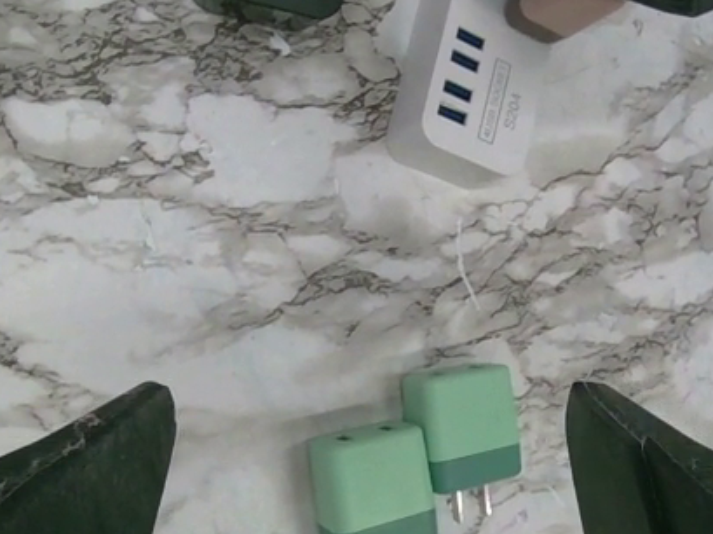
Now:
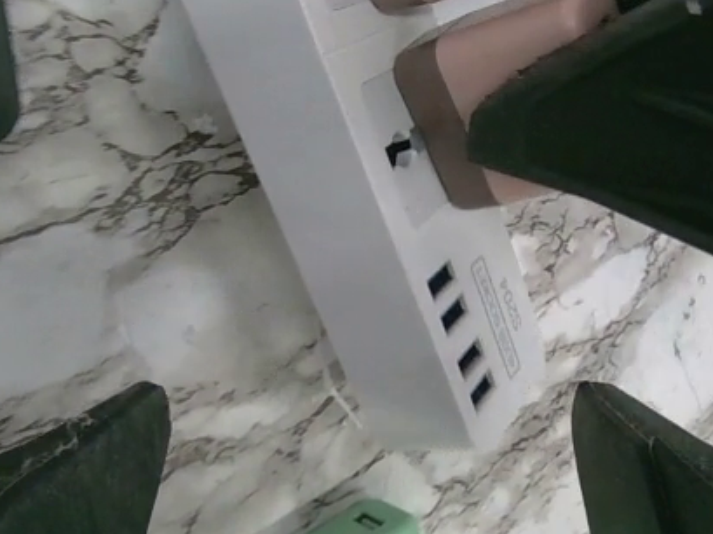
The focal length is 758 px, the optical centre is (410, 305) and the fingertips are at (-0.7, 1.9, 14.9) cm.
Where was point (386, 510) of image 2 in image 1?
[489, 365]
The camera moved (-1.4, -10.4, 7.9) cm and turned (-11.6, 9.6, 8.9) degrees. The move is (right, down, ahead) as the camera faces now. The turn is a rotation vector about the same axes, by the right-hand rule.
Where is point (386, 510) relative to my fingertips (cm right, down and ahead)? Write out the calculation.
Same point in image 1: (489, 365)
Lens distortion: small
With the camera's turn undone = (489, 365) rotated by (11.6, -9.6, -8.9) degrees = (358, 208)
Parallax in y = 208 − 510 = -302 px
Pixels from centre = 208 − 305 = -97 px
Depth = (focal length × move down − pixels from centre × move ahead) / parallax = (758 × (-10.4) − (-97) × 7.9) / (-302) = (-7883.2 − (-766.3)) / (-302) = -7116.9 / (-302) = 23.6 cm
Right of the camera = (x − centre x) × depth / focal length = (386 − 410) × 23.6 / 758 = -0.7 cm
Down from the camera = (y − centre y) × depth / focal length = (510 − 305) × 23.6 / 758 = 6.4 cm
Offset = (right, down, depth) − fingertips = (-0.7, 6.4, 23.6) − (-0.7, 1.9, 14.9) = (0.0, 4.5, 8.7) cm
Between the fingers? no
